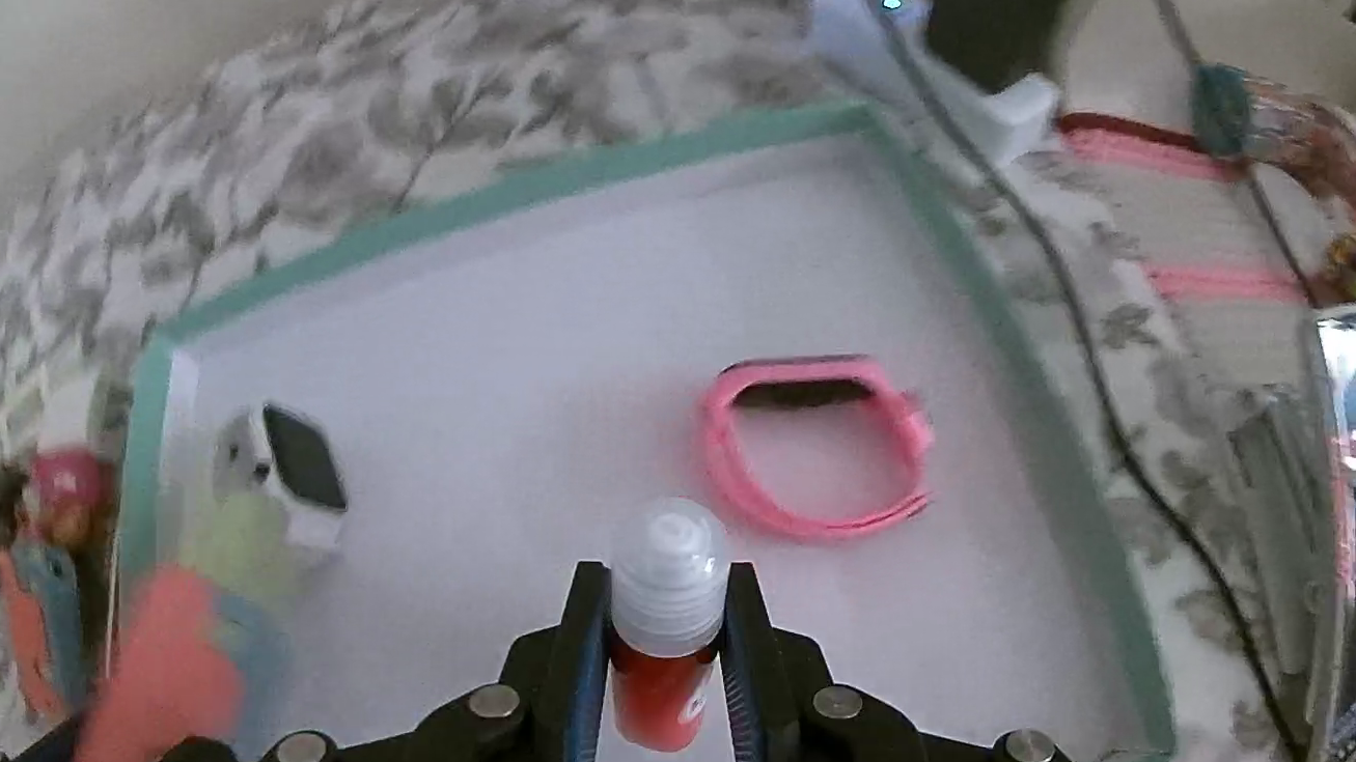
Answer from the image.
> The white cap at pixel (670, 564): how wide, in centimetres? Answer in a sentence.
The physical width of the white cap at pixel (670, 564) comes out to 1.8 centimetres.
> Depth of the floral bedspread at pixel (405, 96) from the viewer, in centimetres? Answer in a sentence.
Seen from the camera, the floral bedspread at pixel (405, 96) lies at a depth of 27.4 centimetres.
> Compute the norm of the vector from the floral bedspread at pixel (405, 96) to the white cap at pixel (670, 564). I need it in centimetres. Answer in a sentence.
A straight line from the floral bedspread at pixel (405, 96) to the white cap at pixel (670, 564) would be 28.6 centimetres long.
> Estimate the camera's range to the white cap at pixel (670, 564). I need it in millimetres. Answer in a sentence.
The white cap at pixel (670, 564) is at a depth of 94 millimetres.
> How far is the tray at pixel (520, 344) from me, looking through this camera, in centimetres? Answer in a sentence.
The range from the camera to the tray at pixel (520, 344) is 20.4 centimetres.
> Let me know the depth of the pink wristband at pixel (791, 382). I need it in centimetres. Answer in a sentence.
In this image, the depth of the pink wristband at pixel (791, 382) is roughly 16.7 centimetres.
